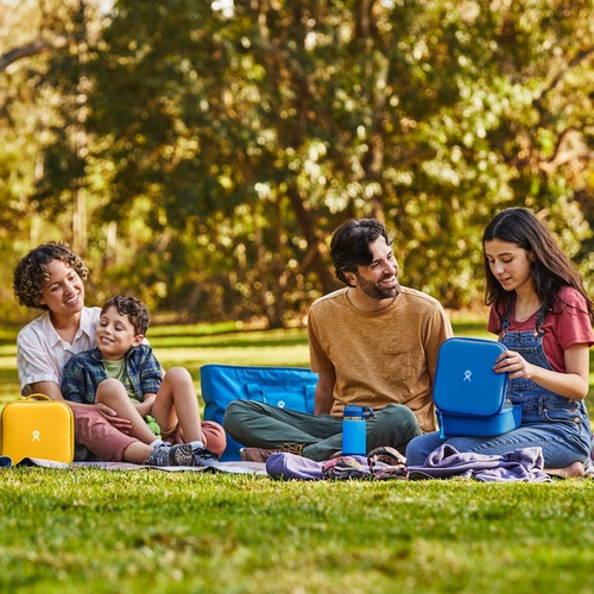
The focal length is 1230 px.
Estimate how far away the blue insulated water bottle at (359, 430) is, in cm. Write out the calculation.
Edges: (359, 405), (353, 455)
Physical span: about 23.8 cm
Span in pixels = sqrt((359 - 353)^2 + (455 - 405)^2) = 50 px
Distance from the camera = focal length * physical span / span in pixels = 1230 * 23.8 / 50 = 585.5 cm
